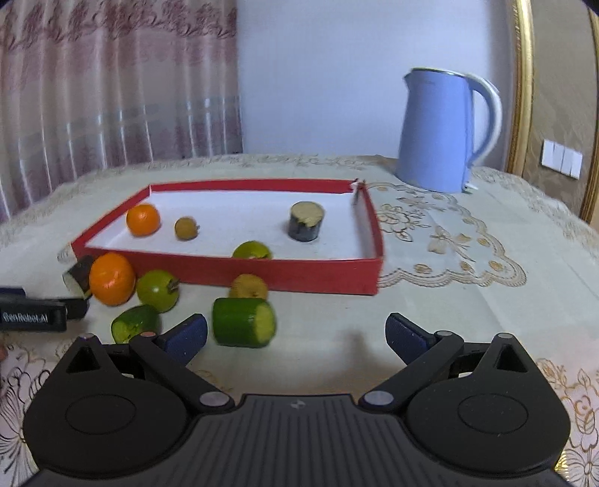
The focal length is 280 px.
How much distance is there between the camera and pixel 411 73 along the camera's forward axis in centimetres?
41.5

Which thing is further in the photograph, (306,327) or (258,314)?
(306,327)

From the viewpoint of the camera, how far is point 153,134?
93.2 cm

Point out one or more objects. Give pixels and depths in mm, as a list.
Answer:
- green fruit (252, 250): 224 mm
- red tray (262, 271): 212 mm
- dark sugarcane stub (306, 221): 275 mm
- brown longan (186, 227): 284 mm
- blue kettle (446, 131): 408 mm

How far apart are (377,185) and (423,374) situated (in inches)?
16.80

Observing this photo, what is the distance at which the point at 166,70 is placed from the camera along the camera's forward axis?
874mm

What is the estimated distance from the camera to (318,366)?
0.16 m

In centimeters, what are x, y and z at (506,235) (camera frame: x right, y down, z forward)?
(29.0, -1.9, 31.0)

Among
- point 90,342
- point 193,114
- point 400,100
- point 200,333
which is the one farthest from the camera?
point 193,114

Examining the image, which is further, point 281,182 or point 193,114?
point 193,114

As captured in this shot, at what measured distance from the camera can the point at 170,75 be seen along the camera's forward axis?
0.91 meters

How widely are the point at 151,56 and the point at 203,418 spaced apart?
1.19m

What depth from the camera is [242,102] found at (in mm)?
1243

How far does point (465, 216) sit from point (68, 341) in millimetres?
489

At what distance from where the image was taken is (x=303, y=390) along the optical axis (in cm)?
14.7

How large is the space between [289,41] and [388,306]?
124.0 centimetres

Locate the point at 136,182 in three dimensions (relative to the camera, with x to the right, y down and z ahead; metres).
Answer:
(-0.344, -0.142, 0.519)

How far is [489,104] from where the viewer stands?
1.137ft
